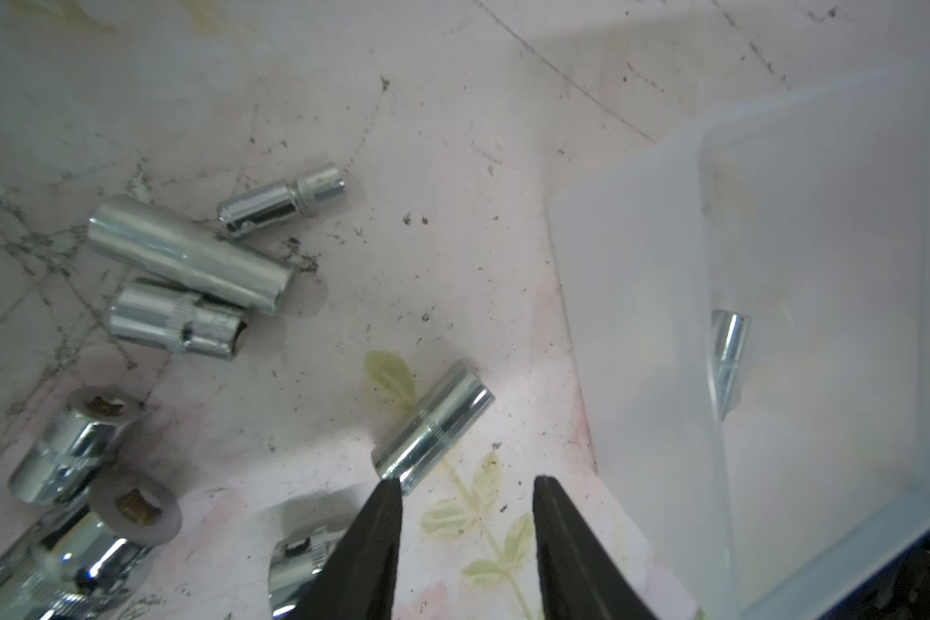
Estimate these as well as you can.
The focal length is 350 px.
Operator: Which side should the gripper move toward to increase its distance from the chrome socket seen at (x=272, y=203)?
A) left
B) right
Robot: B
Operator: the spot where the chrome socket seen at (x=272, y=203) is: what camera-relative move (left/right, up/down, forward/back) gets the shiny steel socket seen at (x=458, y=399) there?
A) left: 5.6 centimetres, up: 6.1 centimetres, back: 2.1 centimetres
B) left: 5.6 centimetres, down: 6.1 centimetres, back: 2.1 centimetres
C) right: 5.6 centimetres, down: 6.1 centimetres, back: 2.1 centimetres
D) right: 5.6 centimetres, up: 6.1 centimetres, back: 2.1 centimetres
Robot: A
